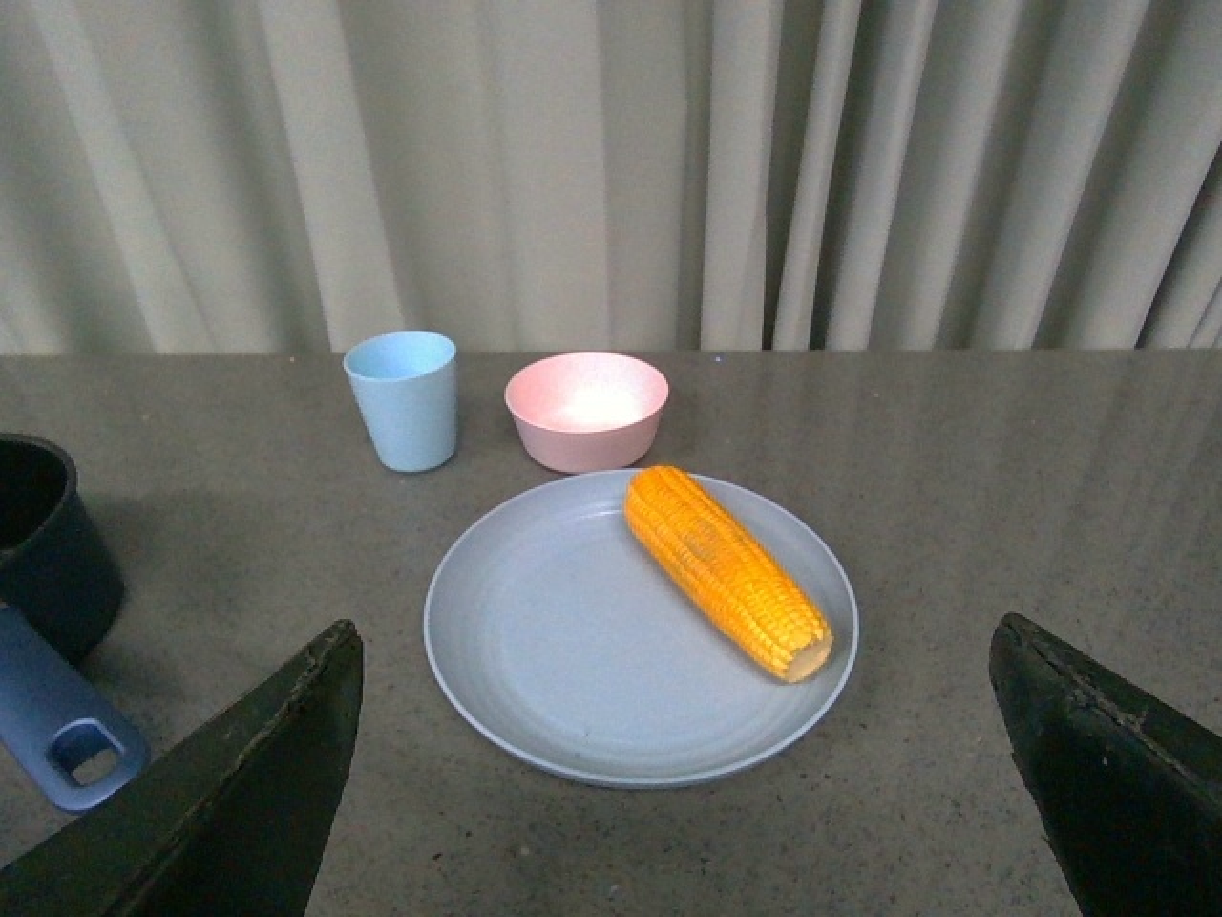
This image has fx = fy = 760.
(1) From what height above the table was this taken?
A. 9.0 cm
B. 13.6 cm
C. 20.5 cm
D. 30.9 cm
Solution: D.
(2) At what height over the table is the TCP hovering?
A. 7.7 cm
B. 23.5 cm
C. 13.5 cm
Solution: B.
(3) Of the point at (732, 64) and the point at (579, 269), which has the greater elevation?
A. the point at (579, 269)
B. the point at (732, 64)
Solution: B.
